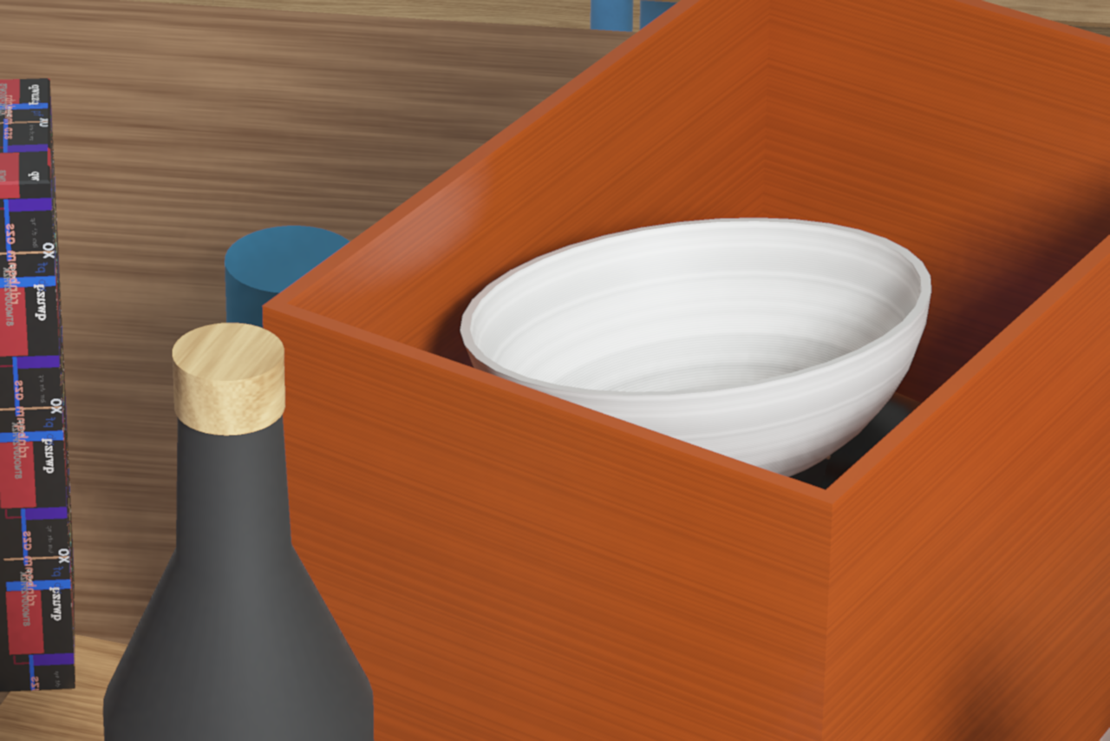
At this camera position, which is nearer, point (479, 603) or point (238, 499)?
point (238, 499)

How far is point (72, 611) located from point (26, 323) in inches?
4.88

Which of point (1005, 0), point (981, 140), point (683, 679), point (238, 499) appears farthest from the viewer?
point (1005, 0)

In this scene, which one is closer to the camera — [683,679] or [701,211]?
[683,679]

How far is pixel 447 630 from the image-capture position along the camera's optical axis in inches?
60.78

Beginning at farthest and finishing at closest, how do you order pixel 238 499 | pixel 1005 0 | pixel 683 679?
pixel 1005 0 > pixel 683 679 > pixel 238 499

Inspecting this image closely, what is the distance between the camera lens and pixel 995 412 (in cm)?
151.7

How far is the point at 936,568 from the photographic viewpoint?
1514mm

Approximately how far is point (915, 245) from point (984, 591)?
0.236 m

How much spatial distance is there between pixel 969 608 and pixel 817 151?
0.879 ft

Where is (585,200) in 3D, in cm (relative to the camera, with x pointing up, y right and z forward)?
(5.7, 1.0, 167.3)

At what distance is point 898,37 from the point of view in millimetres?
1723

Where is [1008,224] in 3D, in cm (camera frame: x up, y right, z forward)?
(5.0, 15.7, 173.2)

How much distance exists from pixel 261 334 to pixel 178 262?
0.634 metres

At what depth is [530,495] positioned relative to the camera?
1.499 meters

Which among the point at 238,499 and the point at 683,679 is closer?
the point at 238,499

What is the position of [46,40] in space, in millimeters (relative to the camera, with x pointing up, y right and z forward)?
(141, -217, 2145)

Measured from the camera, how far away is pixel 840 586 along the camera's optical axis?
57.34 inches

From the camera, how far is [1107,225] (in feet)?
5.606

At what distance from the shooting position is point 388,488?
1531 mm

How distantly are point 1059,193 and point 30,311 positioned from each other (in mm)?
353

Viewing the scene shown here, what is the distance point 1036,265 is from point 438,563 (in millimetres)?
300

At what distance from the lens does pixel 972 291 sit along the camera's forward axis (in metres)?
1.754
